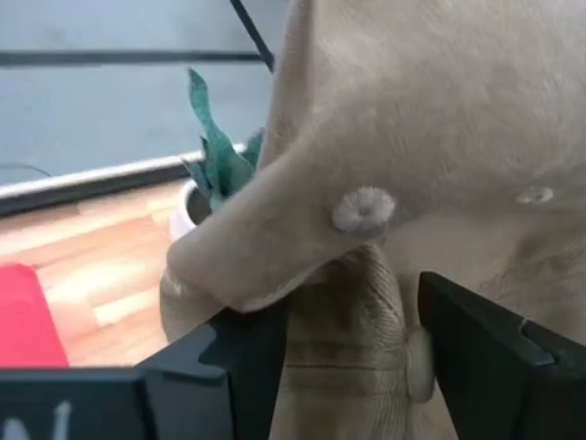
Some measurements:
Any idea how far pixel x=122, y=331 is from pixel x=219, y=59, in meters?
1.801 meters.

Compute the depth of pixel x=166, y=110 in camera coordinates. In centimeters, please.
167.9 centimeters.

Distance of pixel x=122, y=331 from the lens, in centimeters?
46.5 centimeters.

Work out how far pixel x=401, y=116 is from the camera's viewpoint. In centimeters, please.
6.2 centimeters.

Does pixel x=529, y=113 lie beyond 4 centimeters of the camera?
Yes.

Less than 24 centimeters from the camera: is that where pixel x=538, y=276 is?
Yes.

